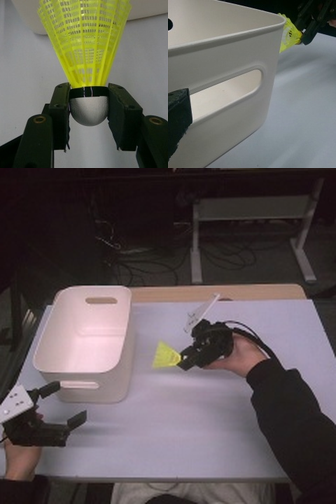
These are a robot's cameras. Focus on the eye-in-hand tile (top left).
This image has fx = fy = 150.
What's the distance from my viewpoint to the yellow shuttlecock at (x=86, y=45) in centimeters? 9.1 cm
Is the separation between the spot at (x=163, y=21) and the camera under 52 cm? yep
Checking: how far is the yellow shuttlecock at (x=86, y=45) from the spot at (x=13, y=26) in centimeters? 20.5 cm
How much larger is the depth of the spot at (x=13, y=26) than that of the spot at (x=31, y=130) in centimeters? 18.3 cm
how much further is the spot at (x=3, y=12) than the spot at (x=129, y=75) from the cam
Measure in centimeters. 5.0 cm
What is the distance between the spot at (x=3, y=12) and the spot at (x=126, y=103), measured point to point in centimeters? 27.6 cm
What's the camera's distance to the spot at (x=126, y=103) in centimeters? 7.7 cm
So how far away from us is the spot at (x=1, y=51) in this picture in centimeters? 22.4 cm
